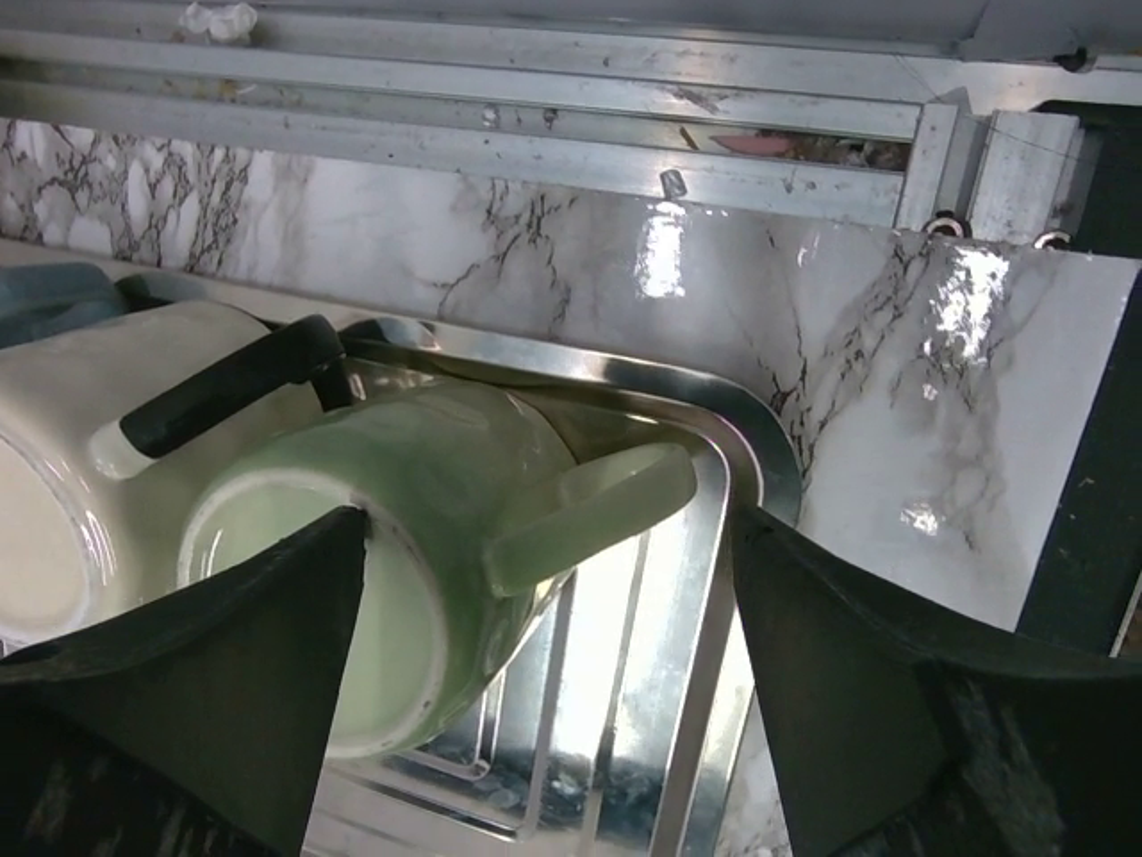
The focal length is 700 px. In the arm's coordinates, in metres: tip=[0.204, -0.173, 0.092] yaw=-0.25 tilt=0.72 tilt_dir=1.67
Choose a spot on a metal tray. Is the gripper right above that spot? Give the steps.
Metal tray: pixel (759, 438)
Going straight down, the gripper lands at: (588, 484)
Gap right in the image ≈ 0.041 m
Gap up in the image ≈ 0.006 m
Image right, in the arm's axes = (cos(yaw), sin(yaw)) = (cos(-0.25), sin(-0.25)) = (0.969, -0.247)
Image up, in the arm's axes = (-sin(yaw), cos(yaw)) = (0.247, 0.969)
Move = gap right × image right + gap up × image up = 0.041 × (0.969, -0.247) + 0.006 × (0.247, 0.969) = (0.041, -0.004) m
Target = tip + move = (0.204, -0.173) + (0.041, -0.004) = (0.245, -0.177) m
Distance to move = √(0.041² + (-0.004)²) = 0.041 m
Lined up (within 0.02 m)? 0.041 ≥ 0.02, so no
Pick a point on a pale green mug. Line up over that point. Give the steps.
Pale green mug: pixel (411, 536)
Going straight down, the gripper lands at: (588, 484)
Gap right in the image ≈ -0.028 m
Gap up in the image ≈ -0.003 m
Image right, in the arm's axes = (cos(yaw), sin(yaw)) = (cos(-0.25), sin(-0.25)) = (0.969, -0.247)
Image up, in the arm's axes = (-sin(yaw), cos(yaw)) = (0.247, 0.969)
Move = gap right × image right + gap up × image up = -0.028 × (0.969, -0.247) + (-0.003) × (0.247, 0.969) = (-0.028, 0.004) m
Target = tip + move = (0.204, -0.173) + (-0.028, 0.004) = (0.176, -0.169) m
Distance to move = √((-0.028)² + 0.004²) = 0.028 m
Lined up before the move (within 0.02 m)? 0.028 ≥ 0.02, so no
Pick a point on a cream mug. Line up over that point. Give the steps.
Cream mug: pixel (72, 447)
Going straight down, the gripper lands at: (588, 484)
Gap right in the image ≈ -0.114 m
Gap up in the image ≈ 0.013 m
Image right, in the arm's axes = (cos(yaw), sin(yaw)) = (cos(-0.25), sin(-0.25)) = (0.969, -0.247)
Image up, in the arm's axes = (-sin(yaw), cos(yaw)) = (0.247, 0.969)
Move = gap right × image right + gap up × image up = -0.114 × (0.969, -0.247) + 0.013 × (0.247, 0.969) = (-0.107, 0.041) m
Target = tip + move = (0.204, -0.173) + (-0.107, 0.041) = (0.097, -0.132) m
Distance to move = √((-0.107)² + 0.041²) = 0.115 m
Lined up before the move (within 0.02 m)? 0.115 ≥ 0.02, so no
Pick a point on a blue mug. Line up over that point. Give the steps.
Blue mug: pixel (45, 295)
Going straight down, the gripper lands at: (588, 484)
Gap right in the image ≈ -0.173 m
Gap up in the image ≈ 0.049 m
Image right, in the arm's axes = (cos(yaw), sin(yaw)) = (cos(-0.25), sin(-0.25)) = (0.969, -0.247)
Image up, in the arm's axes = (-sin(yaw), cos(yaw)) = (0.247, 0.969)
Move = gap right × image right + gap up × image up = -0.173 × (0.969, -0.247) + 0.049 × (0.247, 0.969) = (-0.156, 0.090) m
Target = tip + move = (0.204, -0.173) + (-0.156, 0.090) = (0.048, -0.083) m
Distance to move = √((-0.156)² + 0.090²) = 0.180 m
Lined up before the move (within 0.02 m)? 0.180 ≥ 0.02, so no
